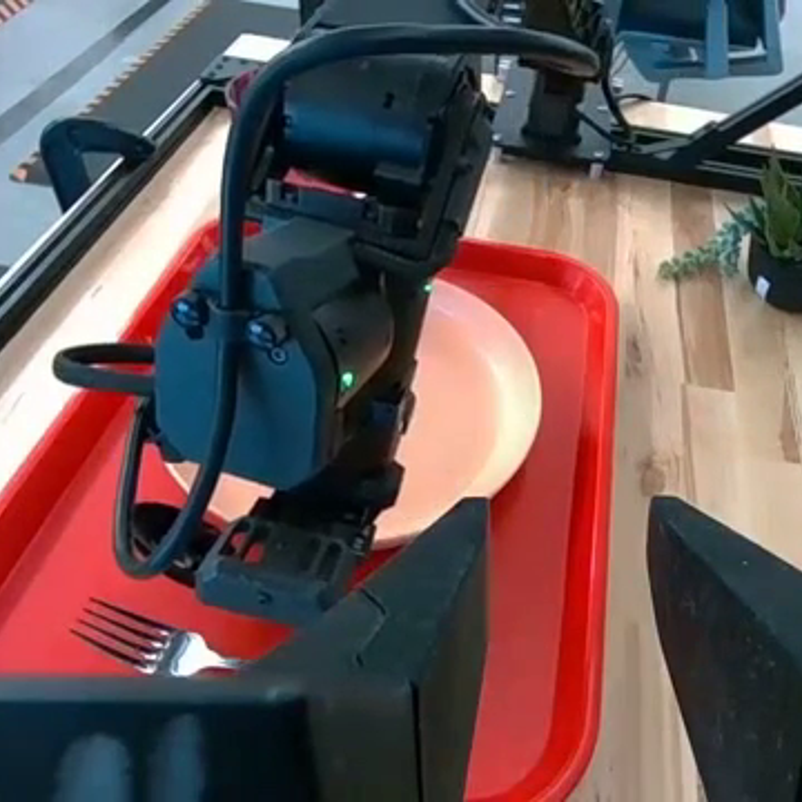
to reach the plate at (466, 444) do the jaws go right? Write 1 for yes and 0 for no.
0

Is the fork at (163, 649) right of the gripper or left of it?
left

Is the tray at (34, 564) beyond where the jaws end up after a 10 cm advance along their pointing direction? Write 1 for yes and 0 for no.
1

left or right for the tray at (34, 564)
left

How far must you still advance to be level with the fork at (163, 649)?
about 0.217 m

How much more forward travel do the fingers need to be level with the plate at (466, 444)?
about 0.358 m

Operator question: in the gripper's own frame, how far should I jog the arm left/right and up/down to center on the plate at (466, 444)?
left: 0.043 m / down: 0.137 m

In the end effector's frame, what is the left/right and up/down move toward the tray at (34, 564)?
left: 0.284 m / down: 0.168 m

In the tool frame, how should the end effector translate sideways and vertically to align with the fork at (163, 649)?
left: 0.196 m / down: 0.196 m

